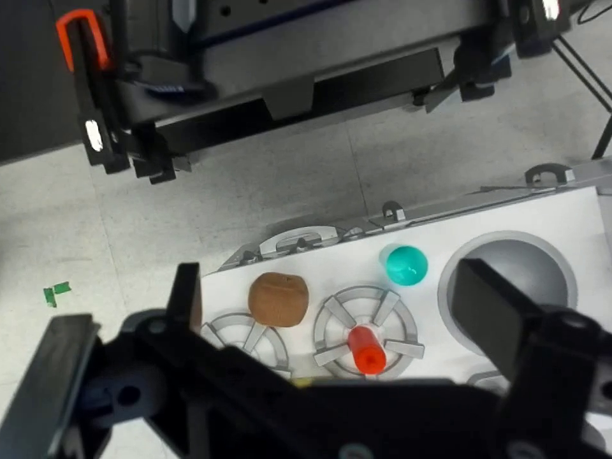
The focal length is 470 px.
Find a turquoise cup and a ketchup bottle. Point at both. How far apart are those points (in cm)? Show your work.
Turquoise cup: at (406, 262), depth ≈ 54.7 cm
Ketchup bottle: at (365, 351), depth ≈ 52.9 cm
Gap in the image plane ≈ 11.2 cm
Depth gap = 54.7 - 52.9 = 1.8 cm
Straight-line distance = √(gap in the image plane² + depth gap²) = √(11.2² + 1.8²) = 11.3 cm
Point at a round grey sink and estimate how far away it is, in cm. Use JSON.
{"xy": [519, 261], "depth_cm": 60.3}
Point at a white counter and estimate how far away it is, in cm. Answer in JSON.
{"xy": [342, 271], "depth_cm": 62.2}
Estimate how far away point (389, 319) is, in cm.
61.6
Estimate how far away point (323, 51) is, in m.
0.31
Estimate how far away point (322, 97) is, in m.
0.96
